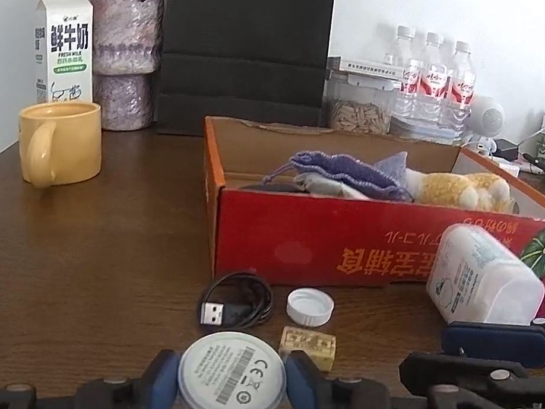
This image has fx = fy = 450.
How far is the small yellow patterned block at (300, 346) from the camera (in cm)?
24.9
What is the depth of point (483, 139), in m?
0.76
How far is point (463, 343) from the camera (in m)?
0.18
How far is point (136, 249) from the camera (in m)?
0.35
